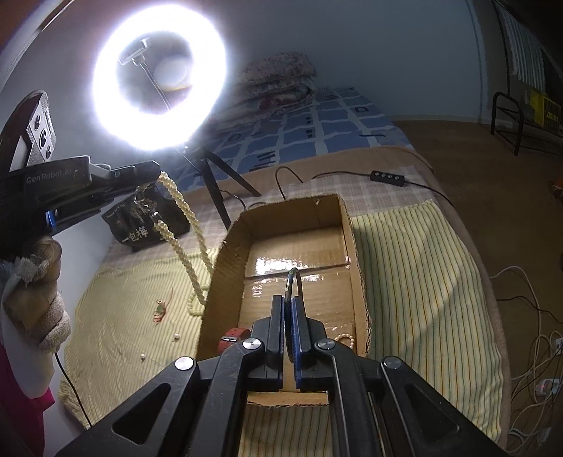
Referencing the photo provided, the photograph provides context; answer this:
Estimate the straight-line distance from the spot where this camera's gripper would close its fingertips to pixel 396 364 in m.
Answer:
0.08

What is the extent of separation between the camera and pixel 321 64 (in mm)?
1058

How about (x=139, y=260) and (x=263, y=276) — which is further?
(x=139, y=260)

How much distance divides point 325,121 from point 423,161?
46.6 cm

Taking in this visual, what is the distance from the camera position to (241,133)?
92.3 cm

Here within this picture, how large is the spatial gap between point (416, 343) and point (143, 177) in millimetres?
312

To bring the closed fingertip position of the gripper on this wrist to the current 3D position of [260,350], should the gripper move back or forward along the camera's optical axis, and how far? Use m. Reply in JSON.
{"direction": "back", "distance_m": 0.054}

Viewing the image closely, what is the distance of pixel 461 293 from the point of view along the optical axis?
0.650 ft

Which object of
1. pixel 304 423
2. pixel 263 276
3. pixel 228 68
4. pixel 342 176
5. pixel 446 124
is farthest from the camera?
pixel 446 124

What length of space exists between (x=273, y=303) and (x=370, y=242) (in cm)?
23.2

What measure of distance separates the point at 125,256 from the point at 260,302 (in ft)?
1.64

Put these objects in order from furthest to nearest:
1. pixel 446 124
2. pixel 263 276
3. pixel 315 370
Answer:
pixel 446 124 > pixel 263 276 > pixel 315 370

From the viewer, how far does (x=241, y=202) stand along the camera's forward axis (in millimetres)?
487

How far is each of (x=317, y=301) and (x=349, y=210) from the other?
0.17 metres

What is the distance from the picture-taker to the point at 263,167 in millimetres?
601

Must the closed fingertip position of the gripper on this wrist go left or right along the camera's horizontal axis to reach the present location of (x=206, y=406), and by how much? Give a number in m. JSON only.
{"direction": "left", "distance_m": 0.022}

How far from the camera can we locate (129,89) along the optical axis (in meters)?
0.24

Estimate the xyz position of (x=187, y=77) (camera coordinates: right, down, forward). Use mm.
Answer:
(-149, -263, 239)

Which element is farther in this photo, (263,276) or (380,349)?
(263,276)

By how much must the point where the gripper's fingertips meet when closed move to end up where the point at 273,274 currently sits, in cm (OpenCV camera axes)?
(-1.4, 0.7, 18.5)

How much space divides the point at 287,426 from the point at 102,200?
29.2 cm

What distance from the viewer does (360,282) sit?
0.676ft

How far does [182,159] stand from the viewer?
102.0 centimetres

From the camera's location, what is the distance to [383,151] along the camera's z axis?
0.46m

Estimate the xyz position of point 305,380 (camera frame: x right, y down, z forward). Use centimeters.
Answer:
(0.8, 4.7, 6.4)

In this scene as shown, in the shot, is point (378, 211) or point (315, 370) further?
point (378, 211)

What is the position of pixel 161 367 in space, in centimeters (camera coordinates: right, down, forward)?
(-19.6, 19.9, 26.8)
